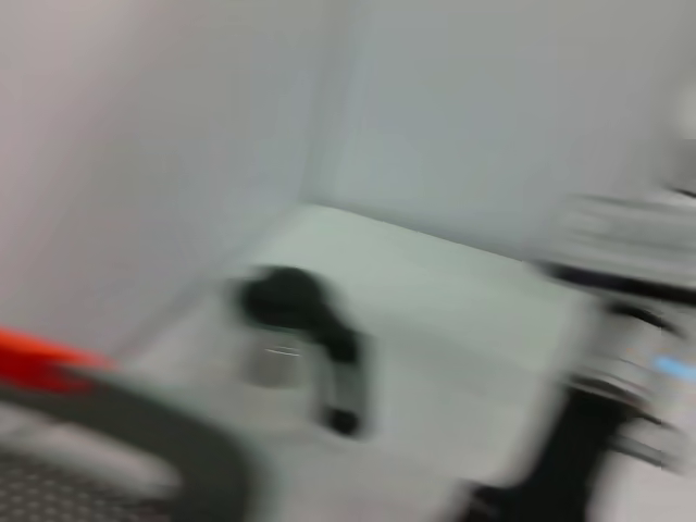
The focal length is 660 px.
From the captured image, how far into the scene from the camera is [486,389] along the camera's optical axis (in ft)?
2.075

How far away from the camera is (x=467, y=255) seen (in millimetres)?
861

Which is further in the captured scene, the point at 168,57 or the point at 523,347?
the point at 523,347

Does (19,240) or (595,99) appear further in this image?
(595,99)

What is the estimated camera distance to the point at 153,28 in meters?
0.476

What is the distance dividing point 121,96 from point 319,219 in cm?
44.1

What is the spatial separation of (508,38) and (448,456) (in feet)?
1.573

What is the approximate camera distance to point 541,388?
0.647 meters

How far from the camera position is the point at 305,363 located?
1.778ft

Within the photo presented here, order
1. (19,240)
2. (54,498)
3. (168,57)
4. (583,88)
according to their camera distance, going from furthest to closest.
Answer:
(583,88)
(168,57)
(19,240)
(54,498)

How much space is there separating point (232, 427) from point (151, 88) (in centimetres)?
31.4

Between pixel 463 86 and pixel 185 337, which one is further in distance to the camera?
pixel 463 86

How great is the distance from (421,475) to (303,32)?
0.473m

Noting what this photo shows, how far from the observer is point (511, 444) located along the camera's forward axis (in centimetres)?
57.6

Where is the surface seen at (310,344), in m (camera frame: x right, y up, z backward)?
(-0.024, -0.060, -0.506)

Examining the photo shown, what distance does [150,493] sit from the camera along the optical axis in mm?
319

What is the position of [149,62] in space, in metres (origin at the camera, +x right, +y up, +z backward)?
(-0.140, 0.149, -0.488)

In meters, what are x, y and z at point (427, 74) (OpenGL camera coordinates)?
(0.105, 0.233, -0.810)

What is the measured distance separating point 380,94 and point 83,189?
46.2 cm

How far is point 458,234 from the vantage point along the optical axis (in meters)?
0.901

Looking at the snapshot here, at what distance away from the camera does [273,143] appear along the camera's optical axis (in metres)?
0.761

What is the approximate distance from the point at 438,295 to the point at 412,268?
62 mm

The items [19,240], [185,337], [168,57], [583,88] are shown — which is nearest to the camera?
[19,240]
